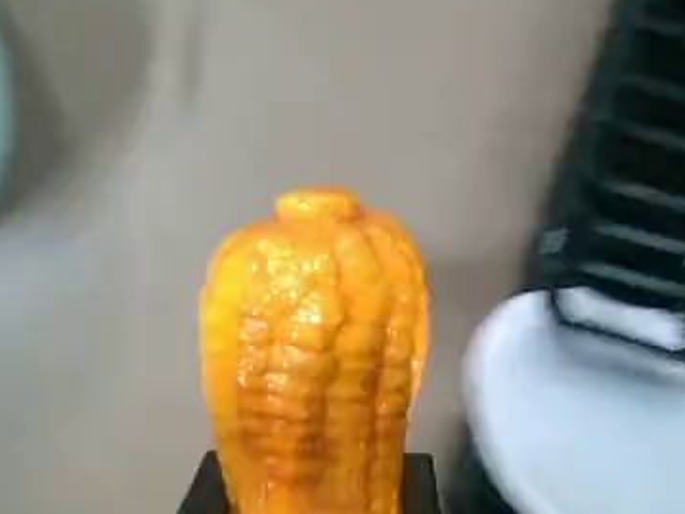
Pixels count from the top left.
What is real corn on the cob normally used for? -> It is normally cooked and eaten as food.
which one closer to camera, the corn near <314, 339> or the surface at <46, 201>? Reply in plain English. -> In this photo, of the corn near <314, 339> and the surface at <46, 201>, the one closer to the camera is the corn near <314, 339>.
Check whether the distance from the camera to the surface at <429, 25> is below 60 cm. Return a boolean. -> True
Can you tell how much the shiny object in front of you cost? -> No, I can't tell its price.
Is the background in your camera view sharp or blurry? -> The background is quite blurry.
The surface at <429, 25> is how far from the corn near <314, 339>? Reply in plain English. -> Measured point to point, the corn near <314, 339> and the surface at <429, 25> are 34.0 cm apart.
